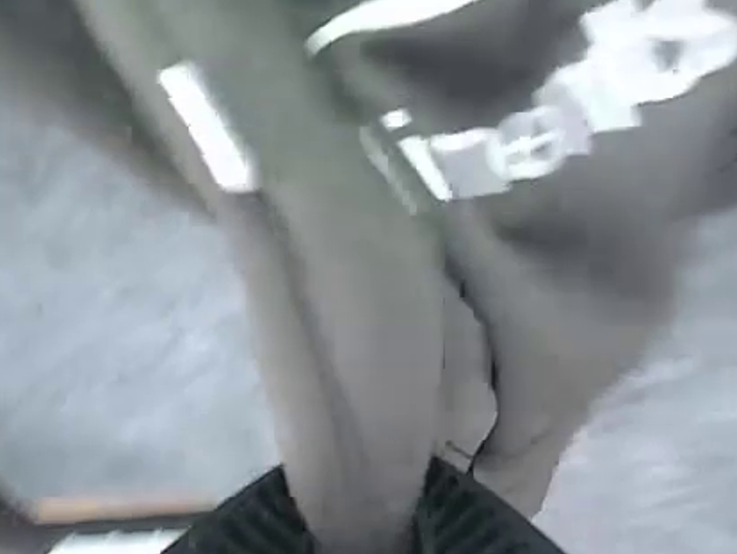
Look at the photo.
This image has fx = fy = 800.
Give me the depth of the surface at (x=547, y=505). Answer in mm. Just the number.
233
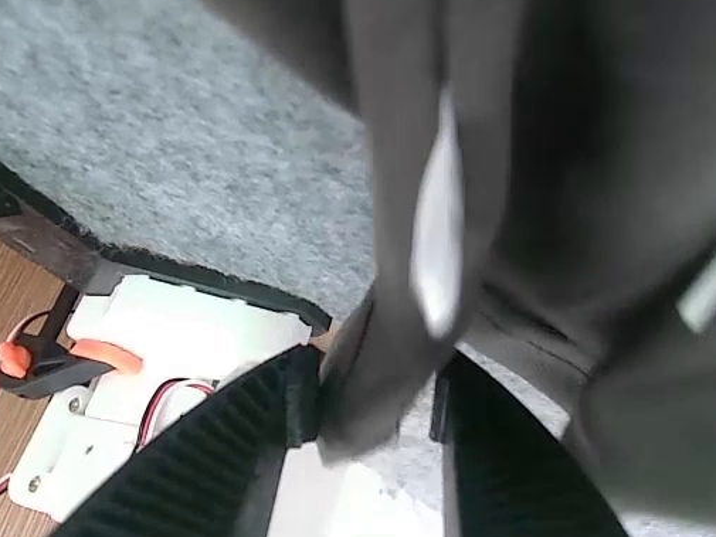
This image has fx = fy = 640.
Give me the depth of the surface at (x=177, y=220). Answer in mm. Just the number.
156
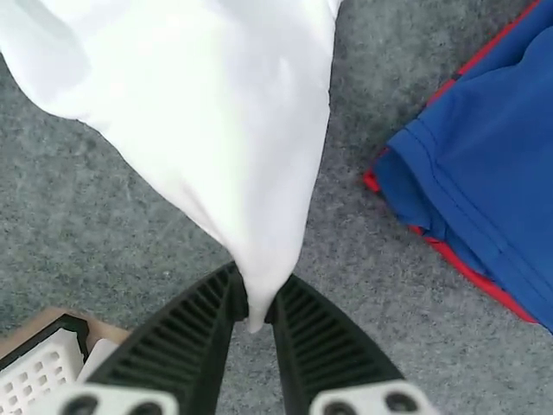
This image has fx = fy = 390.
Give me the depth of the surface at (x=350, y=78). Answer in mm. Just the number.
209
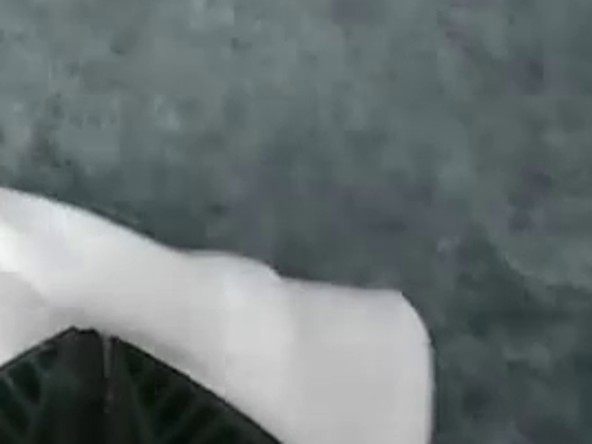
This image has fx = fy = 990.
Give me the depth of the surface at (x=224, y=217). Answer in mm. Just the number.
123
